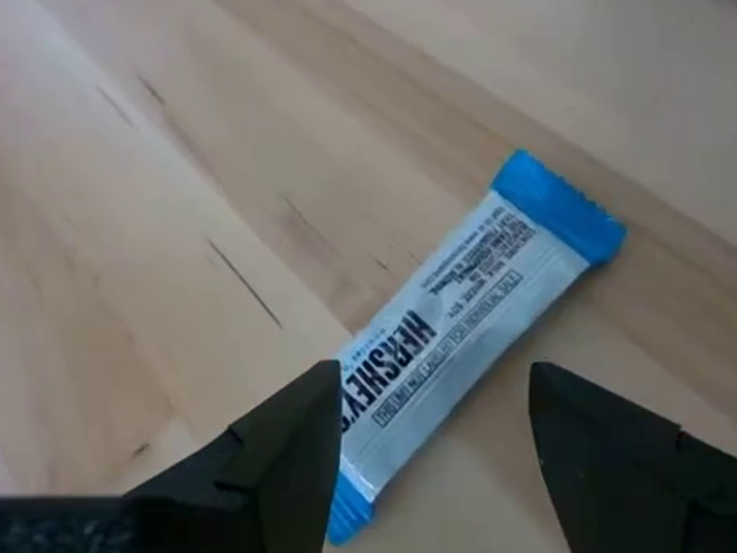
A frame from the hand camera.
The straight-line distance between the light blue-and-white candy bar at (459, 325) and pixel (613, 470) is 50 mm.
Of pixel (163, 190) and the light blue-and-white candy bar at (459, 325), the one sitting further away is pixel (163, 190).
The additional distance from the camera to pixel (41, 289), beyond pixel (200, 470), is 98 mm.
Comparing pixel (436, 206) with pixel (613, 470), the object at greater depth is pixel (436, 206).
In this image, the depth of pixel (600, 324) is roughly 122 mm.
The distance between the lens and pixel (736, 198) is 125 mm.
In the real scene, pixel (200, 470) and pixel (736, 198) are separated by 130 mm, point to point.
